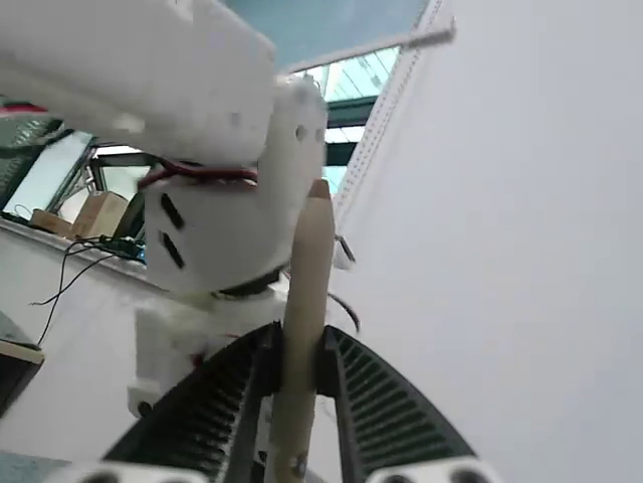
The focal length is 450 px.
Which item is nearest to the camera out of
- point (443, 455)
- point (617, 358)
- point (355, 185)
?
point (443, 455)

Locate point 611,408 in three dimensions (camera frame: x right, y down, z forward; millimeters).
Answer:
(239, 142, 387)

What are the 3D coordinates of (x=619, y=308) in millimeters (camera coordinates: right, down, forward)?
(267, 62, 422)

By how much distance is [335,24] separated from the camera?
1.030 m

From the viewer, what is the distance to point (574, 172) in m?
0.517

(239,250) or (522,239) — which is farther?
(522,239)

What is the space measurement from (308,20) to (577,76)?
72.7cm

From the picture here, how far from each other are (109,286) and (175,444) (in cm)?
95.4

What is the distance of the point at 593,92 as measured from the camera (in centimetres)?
55.7

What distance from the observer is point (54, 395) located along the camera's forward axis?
32.75 inches

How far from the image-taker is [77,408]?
775mm

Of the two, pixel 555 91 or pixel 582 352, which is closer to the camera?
pixel 582 352

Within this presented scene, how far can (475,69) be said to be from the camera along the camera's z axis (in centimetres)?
69.1

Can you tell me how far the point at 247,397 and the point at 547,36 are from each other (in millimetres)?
716

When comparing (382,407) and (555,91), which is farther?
(555,91)

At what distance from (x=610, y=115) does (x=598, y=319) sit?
253 millimetres

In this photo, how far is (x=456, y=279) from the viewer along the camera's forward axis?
1.732 feet

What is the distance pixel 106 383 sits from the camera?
2.523ft

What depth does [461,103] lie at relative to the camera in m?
0.671

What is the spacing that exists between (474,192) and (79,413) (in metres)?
0.724

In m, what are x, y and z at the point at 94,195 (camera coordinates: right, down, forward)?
(-0.661, -0.129, 1.271)

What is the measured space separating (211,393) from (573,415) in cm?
40.5

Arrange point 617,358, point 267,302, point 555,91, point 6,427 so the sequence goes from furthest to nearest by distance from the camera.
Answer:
point 6,427 > point 555,91 > point 617,358 > point 267,302
